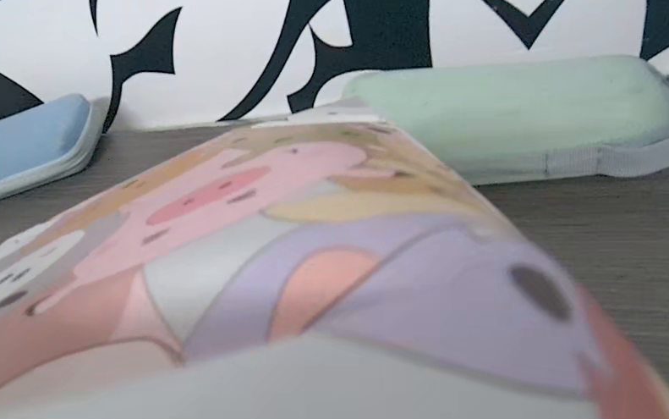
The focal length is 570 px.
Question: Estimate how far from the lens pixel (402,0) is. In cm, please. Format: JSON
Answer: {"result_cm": 42.1}

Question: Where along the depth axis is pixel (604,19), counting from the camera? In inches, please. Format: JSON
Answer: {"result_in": 15.6}

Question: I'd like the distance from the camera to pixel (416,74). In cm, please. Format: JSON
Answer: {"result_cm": 37.5}

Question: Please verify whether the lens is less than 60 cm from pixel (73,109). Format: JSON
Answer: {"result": true}

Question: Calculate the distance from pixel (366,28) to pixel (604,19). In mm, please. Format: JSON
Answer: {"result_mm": 147}

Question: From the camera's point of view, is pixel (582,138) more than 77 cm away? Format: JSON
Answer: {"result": false}

